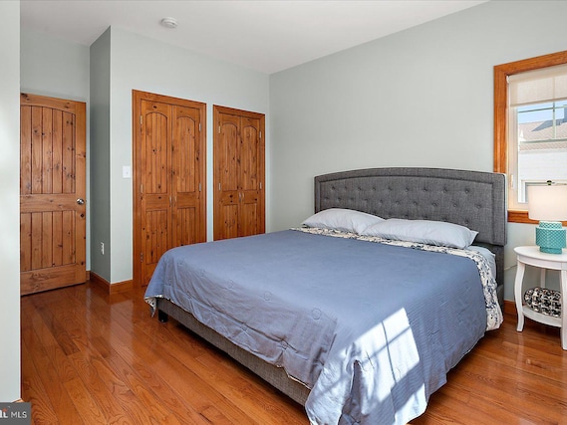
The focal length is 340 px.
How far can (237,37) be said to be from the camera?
362 centimetres

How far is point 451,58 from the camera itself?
3123 millimetres

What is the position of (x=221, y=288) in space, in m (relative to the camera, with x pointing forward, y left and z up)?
(1.97, 0.36, -0.44)

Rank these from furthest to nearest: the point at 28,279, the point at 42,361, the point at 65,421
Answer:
the point at 28,279 > the point at 42,361 > the point at 65,421

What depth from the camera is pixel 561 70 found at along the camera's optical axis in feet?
8.67

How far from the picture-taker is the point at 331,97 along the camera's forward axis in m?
4.09

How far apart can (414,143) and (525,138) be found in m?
0.90

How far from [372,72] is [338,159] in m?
1.01

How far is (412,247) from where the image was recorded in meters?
2.71

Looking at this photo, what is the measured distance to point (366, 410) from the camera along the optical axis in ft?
4.10

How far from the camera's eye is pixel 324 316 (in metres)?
1.43

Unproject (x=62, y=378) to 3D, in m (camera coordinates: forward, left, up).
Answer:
(1.89, 1.23, -0.93)

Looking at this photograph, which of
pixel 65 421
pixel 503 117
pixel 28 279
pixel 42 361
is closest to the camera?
pixel 65 421

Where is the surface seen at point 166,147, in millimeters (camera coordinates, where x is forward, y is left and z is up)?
(3783, 1298, 721)

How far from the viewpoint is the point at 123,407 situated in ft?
5.42

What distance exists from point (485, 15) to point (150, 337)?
372 cm

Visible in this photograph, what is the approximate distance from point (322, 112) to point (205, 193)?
174cm

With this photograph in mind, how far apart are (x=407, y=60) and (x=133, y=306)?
3530 millimetres

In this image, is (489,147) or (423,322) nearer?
(423,322)

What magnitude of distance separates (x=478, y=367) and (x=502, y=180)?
153 cm

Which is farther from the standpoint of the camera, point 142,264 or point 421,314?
point 142,264

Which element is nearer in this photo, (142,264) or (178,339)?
(178,339)

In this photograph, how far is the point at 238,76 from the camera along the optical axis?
446 cm
